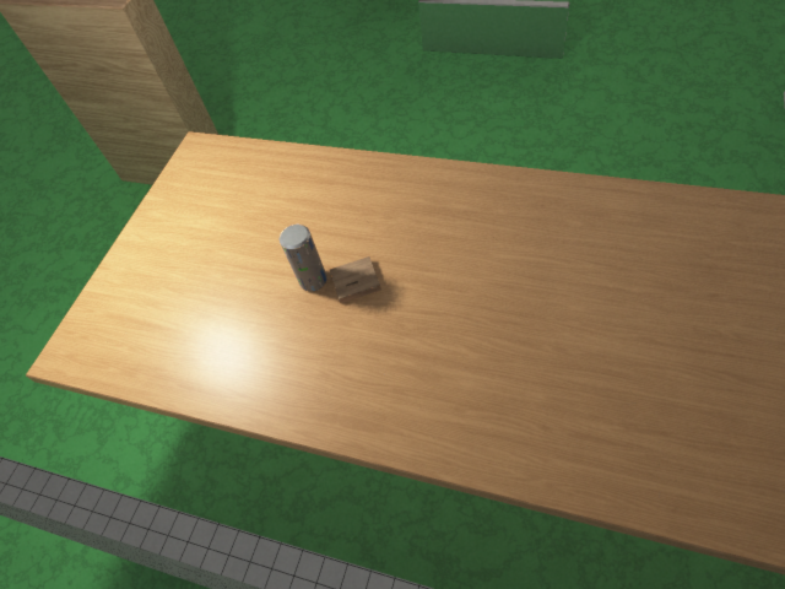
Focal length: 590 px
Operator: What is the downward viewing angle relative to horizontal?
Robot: About 55 degrees
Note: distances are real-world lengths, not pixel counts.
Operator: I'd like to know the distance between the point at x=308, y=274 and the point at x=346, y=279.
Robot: About 73 mm
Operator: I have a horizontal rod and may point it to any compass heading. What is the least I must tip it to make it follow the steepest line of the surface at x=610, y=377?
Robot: About 0 degrees
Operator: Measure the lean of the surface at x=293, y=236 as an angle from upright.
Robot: About 90 degrees
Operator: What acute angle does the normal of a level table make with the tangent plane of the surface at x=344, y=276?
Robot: About 90 degrees
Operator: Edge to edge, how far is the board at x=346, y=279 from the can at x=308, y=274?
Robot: About 8 mm
